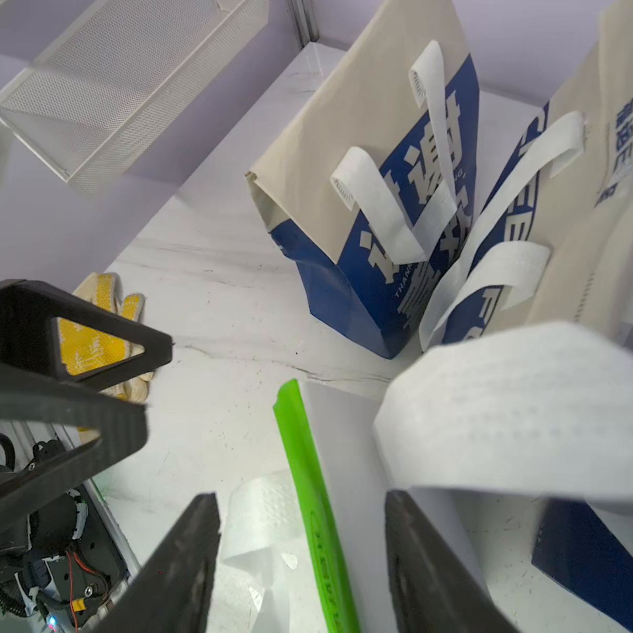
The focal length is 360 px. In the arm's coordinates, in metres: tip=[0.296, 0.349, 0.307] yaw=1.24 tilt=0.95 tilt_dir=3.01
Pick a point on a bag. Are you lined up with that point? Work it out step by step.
Bag: at (399, 90)
Spot straight below the gripper: (378, 502)
Error right in the image ≈ 0.051 m
Error up in the image ≈ 0.233 m
Image right, in the arm's axes = (cos(yaw), sin(yaw)) = (cos(1.24), sin(1.24)) = (0.325, 0.946)
Image up, in the arm's axes = (-sin(yaw), cos(yaw)) = (-0.946, 0.325)
Move = error right · image right + error up · image up = 0.051 · (0.325, 0.946) + 0.233 · (-0.946, 0.325) = (-0.204, 0.124) m
New position = tip + move = (0.296, 0.349) + (-0.204, 0.124) = (0.092, 0.473) m
Length of the move = √((-0.204)² + 0.124²) = 0.239 m
Lined up (within 0.02 m)? 0.239 ≥ 0.02, so no
